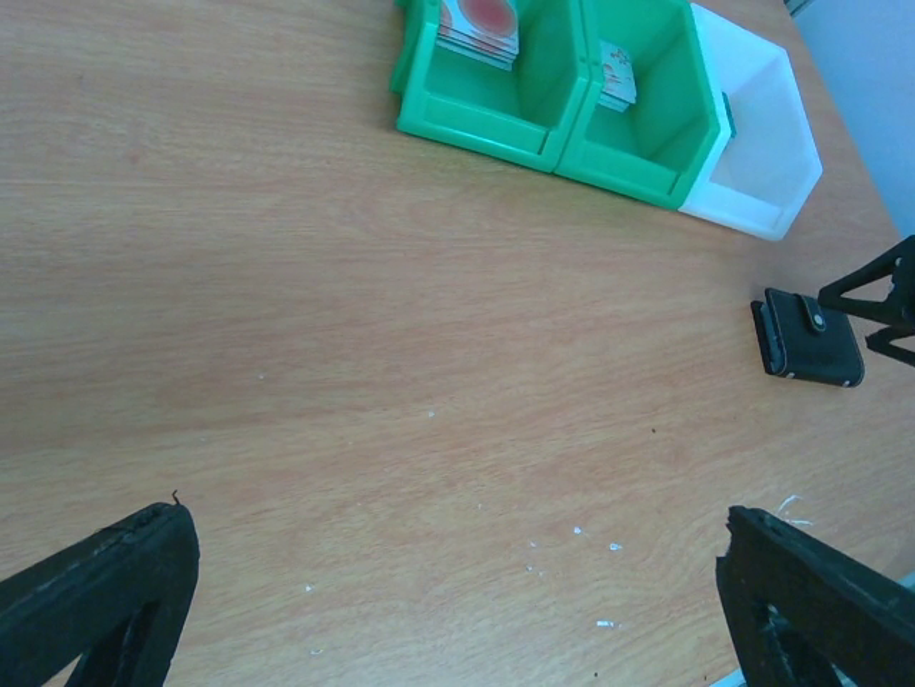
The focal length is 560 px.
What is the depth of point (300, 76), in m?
0.379
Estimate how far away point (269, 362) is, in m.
0.306
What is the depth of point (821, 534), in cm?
43.5
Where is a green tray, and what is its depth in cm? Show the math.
Location: (554, 75)
Edge pixels: (391, 85), (588, 85)
Size in the image = 588 - 391 = 197 px
True size ≈ 13.7 cm
Depth = focal length * true size / size in the image = 560 * 13.7 / 197 = 38.9 cm
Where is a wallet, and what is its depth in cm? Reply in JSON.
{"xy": [808, 342], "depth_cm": 47.6}
